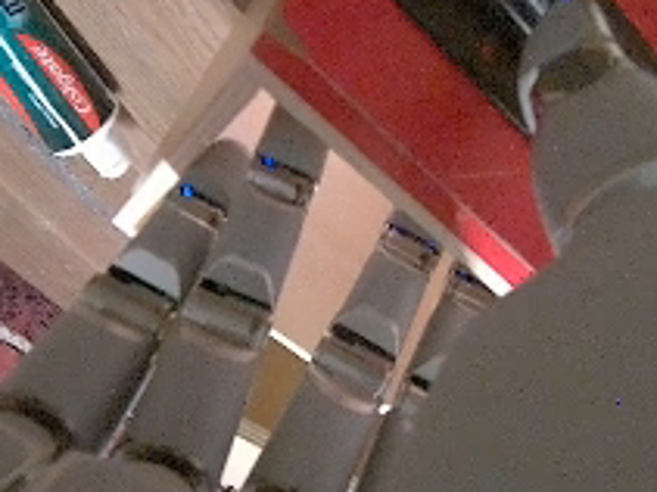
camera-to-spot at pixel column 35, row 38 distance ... 0.29 m.
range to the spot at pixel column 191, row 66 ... 0.30 m.
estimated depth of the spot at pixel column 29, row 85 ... 0.30 m.
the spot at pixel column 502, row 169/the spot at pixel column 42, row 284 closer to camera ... The spot at pixel column 502, row 169.
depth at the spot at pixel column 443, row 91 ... 0.12 m.
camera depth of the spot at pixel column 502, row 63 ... 0.13 m.
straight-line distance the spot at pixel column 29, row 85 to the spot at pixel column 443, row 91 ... 0.23 m.
